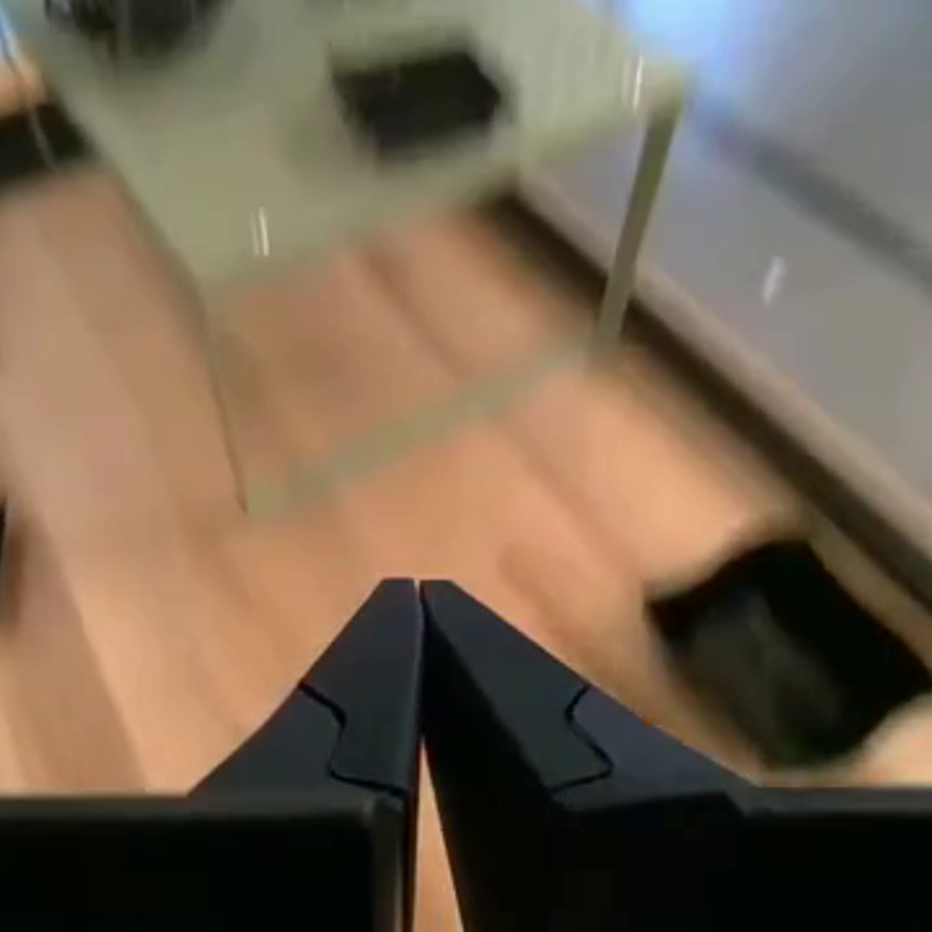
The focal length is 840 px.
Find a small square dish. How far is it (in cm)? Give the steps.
Pixel: (420, 99)
Edge pixels: (343, 113), (499, 89)
Apparent size = √((499 - 343)² + (113 - 89)²) = 158 px
Real size ≈ 6.0 cm
Depth = focal length × real size / apparent size = 840 × 6.0 / 158 = 31.9 cm
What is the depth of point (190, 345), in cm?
46.9
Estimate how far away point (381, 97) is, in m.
0.314
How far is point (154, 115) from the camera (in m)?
0.335
